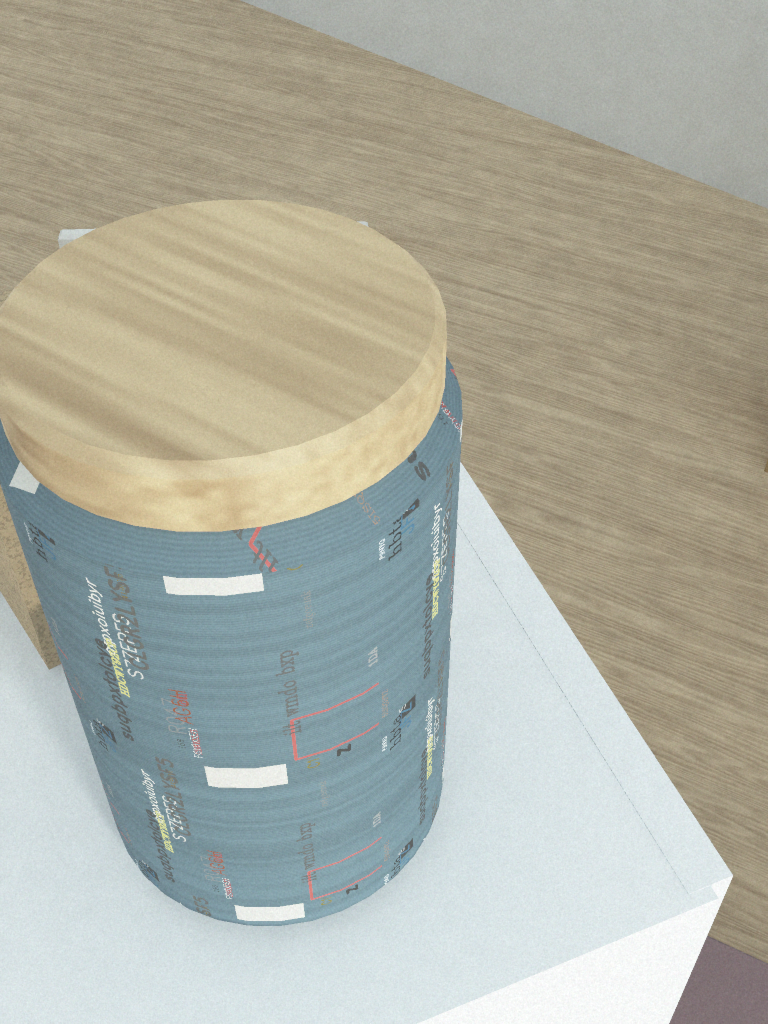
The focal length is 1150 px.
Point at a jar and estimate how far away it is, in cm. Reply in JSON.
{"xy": [243, 540], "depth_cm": 18.0}
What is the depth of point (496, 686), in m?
0.320
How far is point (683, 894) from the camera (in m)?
0.277
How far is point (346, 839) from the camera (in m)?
0.247
